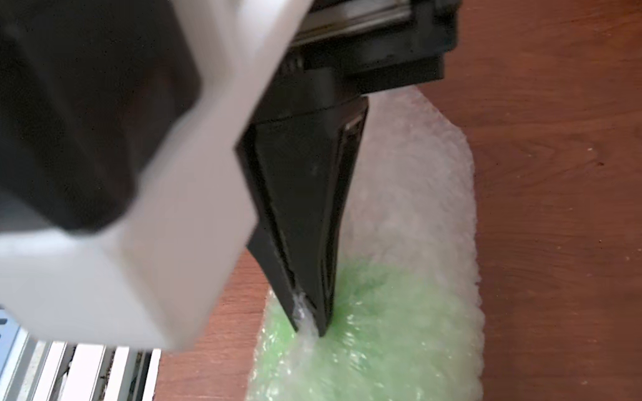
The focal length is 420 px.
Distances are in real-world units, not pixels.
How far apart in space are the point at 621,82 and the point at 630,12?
2.68 inches

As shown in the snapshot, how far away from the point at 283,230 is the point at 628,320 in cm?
18.3

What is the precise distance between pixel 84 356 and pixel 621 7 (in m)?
0.43

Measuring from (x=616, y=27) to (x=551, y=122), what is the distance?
96 millimetres

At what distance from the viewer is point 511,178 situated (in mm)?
278

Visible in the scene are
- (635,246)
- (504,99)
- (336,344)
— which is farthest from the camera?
(504,99)

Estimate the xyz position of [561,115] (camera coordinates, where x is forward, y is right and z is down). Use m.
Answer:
(0.302, 0.144, -0.048)

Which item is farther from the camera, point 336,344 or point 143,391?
point 143,391

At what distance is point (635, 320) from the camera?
22.6 cm

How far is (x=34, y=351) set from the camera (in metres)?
0.24

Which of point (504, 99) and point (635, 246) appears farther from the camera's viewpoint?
point (504, 99)

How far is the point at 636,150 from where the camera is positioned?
0.919 feet

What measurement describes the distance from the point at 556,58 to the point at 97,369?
14.19 inches

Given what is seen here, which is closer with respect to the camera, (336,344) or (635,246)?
(336,344)

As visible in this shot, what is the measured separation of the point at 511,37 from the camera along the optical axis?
1.149ft

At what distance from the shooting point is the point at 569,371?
0.21 meters

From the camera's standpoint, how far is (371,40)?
10.9cm

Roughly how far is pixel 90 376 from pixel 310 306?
174mm

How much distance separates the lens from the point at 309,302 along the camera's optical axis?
14.4 cm

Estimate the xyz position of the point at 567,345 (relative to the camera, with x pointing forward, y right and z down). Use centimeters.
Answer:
(22.0, 11.1, 6.4)

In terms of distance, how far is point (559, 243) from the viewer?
251 millimetres

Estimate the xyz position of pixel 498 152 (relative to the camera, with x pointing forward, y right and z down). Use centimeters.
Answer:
(29.0, 10.5, -2.7)

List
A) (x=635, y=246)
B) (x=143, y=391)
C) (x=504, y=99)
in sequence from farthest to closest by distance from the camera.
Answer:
(x=504, y=99) → (x=635, y=246) → (x=143, y=391)
